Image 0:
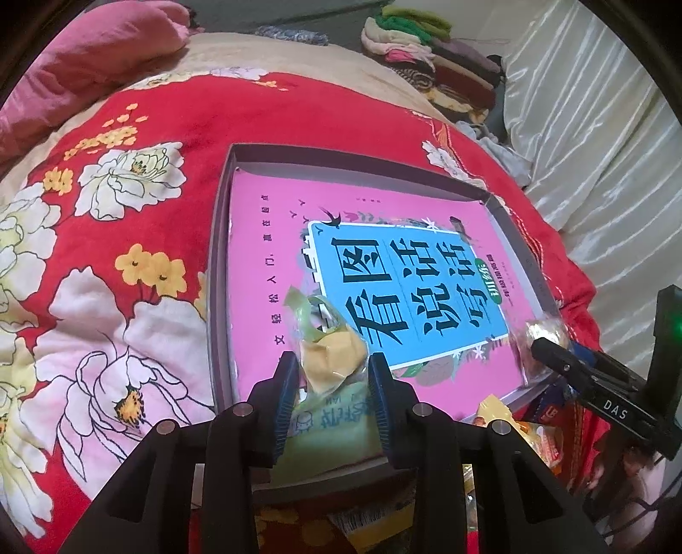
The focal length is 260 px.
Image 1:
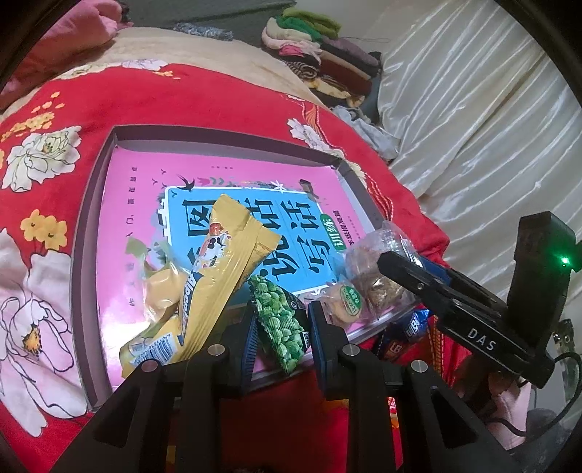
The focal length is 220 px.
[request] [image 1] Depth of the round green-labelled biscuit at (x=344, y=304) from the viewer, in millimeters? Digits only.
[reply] 164
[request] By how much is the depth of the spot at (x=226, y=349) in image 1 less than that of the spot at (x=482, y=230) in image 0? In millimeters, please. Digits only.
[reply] 186
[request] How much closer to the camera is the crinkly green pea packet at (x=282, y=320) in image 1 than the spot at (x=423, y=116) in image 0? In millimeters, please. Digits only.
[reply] 369
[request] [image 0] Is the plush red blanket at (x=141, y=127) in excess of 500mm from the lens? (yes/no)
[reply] No
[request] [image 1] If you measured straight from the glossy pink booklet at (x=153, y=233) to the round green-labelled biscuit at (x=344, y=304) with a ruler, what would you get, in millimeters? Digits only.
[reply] 155
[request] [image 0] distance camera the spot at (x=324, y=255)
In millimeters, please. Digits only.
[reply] 180
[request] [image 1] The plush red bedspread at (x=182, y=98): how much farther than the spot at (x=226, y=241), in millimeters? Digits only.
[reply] 166
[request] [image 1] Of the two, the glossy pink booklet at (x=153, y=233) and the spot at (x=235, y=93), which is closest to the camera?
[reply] glossy pink booklet at (x=153, y=233)
